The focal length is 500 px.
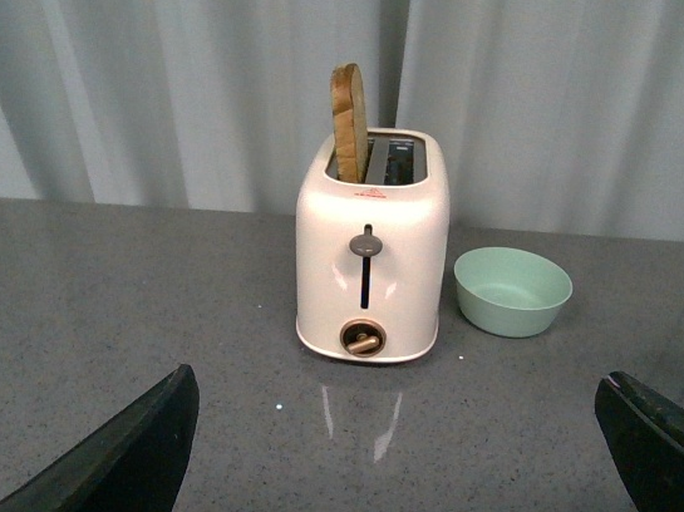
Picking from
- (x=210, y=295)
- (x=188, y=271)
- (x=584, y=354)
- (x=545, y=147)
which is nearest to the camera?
(x=584, y=354)

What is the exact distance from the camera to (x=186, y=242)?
0.66 metres

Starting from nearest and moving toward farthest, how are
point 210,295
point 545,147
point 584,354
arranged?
point 584,354 → point 210,295 → point 545,147

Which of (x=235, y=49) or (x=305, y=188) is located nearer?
(x=305, y=188)

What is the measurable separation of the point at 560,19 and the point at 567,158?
16.9cm

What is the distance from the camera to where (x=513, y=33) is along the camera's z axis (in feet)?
1.93

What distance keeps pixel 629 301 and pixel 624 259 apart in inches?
4.44

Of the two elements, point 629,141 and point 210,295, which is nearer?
point 210,295

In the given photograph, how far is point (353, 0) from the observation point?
56.8cm

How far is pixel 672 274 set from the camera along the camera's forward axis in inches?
24.24

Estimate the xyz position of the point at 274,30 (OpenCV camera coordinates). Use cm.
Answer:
(-8.3, -27.4, 62.3)

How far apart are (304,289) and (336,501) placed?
0.17 meters

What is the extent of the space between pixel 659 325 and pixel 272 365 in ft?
1.33

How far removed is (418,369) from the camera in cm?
45.0

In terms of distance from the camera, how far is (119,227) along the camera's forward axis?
0.70 meters

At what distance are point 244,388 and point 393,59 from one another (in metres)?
0.42

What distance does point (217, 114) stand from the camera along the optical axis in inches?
26.21

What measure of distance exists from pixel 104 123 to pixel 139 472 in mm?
707

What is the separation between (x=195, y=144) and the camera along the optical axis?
69.6cm

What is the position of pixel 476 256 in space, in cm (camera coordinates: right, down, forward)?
(14.6, 0.1, 54.5)

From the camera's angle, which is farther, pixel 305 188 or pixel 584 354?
pixel 584 354

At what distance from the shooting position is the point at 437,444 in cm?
37.6

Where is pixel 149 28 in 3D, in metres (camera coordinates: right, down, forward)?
(-0.239, -0.283, 0.637)
